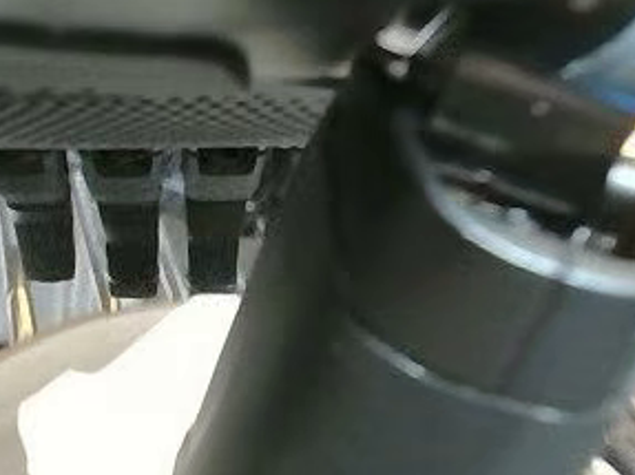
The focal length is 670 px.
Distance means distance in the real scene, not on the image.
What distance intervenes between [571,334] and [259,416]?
2.7 centimetres

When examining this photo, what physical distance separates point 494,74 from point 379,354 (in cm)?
2.5

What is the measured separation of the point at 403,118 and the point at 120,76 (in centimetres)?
2.6

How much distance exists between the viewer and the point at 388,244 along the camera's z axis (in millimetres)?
55

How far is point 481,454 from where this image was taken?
57 mm

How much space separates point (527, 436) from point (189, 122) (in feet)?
0.162

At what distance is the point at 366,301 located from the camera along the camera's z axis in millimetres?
55

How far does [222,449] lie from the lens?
65 mm

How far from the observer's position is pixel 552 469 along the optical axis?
6.1cm

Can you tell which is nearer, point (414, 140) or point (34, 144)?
point (414, 140)

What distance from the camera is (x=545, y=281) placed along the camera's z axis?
53 millimetres

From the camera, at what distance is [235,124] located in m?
0.083

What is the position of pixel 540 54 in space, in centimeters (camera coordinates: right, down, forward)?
(1.8, -1.5, 6.2)

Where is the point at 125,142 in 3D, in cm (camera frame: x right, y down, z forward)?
(-2.5, -1.2, 8.7)

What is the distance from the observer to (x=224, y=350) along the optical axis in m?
0.070

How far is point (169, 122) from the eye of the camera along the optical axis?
0.079 meters

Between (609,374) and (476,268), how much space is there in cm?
1.6

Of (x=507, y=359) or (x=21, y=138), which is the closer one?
(x=507, y=359)

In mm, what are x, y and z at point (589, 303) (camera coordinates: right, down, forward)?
(20, 5, 55)

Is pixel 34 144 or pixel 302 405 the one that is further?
pixel 34 144
